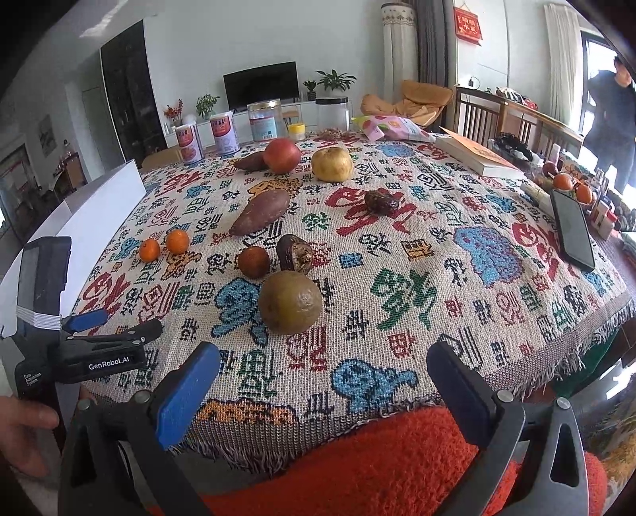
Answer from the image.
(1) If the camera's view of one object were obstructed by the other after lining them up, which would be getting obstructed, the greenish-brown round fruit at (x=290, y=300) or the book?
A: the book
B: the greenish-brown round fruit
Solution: A
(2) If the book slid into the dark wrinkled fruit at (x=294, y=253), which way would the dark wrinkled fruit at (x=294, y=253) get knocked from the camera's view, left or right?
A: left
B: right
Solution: A
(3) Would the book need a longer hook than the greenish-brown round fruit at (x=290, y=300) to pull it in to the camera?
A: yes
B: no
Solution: A
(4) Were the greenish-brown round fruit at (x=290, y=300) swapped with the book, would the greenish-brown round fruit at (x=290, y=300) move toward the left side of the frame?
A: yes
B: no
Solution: B
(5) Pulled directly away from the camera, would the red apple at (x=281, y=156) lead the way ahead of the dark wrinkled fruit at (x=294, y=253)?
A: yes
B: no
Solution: A
